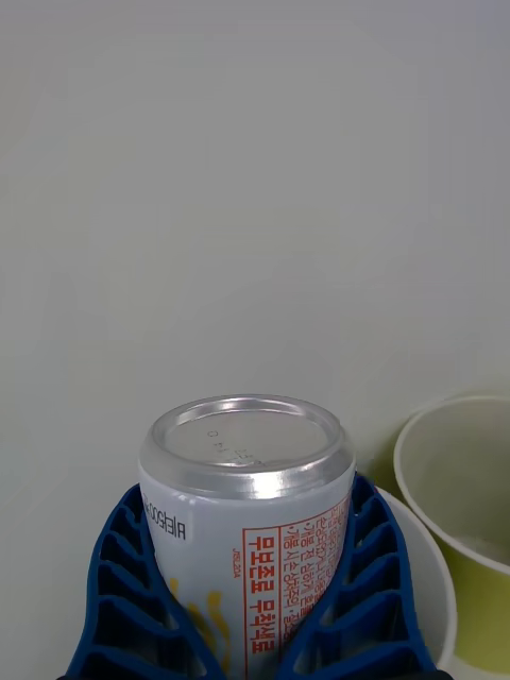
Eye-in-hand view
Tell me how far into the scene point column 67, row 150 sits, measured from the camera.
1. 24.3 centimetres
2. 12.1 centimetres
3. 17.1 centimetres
1
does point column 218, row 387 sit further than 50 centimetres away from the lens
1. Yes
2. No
2
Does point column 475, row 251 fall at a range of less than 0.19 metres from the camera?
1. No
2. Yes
1
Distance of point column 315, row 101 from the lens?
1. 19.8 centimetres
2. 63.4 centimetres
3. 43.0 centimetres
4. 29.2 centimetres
4
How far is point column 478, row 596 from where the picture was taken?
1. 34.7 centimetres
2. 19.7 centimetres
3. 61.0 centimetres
1
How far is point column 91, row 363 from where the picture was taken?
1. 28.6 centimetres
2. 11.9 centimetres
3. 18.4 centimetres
1
